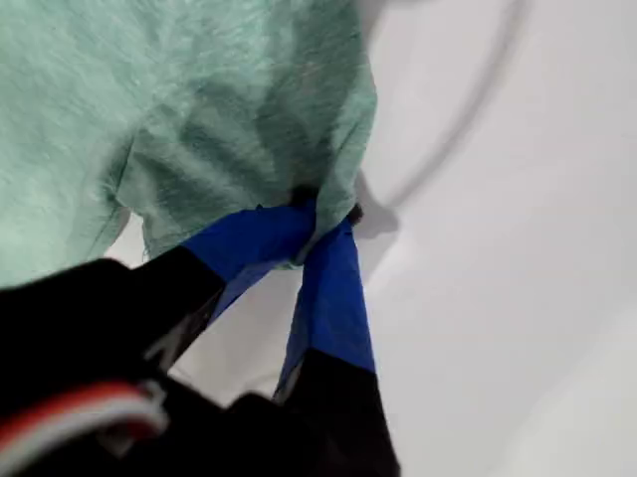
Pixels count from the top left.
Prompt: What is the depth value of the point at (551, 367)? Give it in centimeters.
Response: approximately 19.6 centimeters

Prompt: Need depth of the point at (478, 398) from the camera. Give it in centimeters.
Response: approximately 21.2 centimeters

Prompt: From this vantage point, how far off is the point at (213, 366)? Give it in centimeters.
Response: approximately 24.1 centimeters

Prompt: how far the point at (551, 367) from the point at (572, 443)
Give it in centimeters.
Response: approximately 4.6 centimeters

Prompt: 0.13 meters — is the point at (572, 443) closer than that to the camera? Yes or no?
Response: no

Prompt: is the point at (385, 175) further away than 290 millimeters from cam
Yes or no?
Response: no

